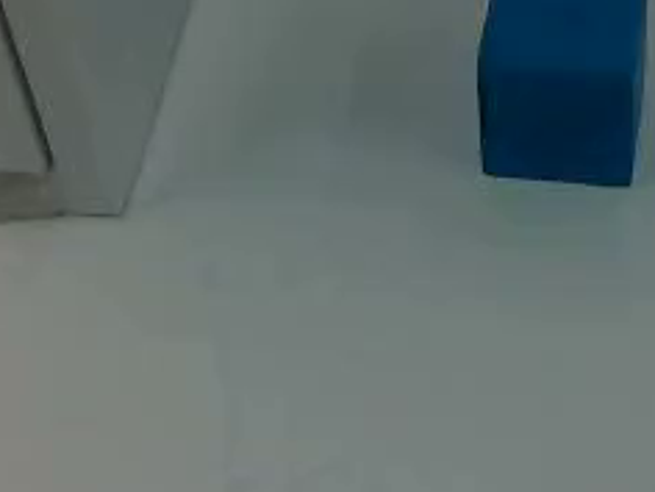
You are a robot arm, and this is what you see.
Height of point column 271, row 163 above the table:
0.0 centimetres
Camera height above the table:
39.1 centimetres
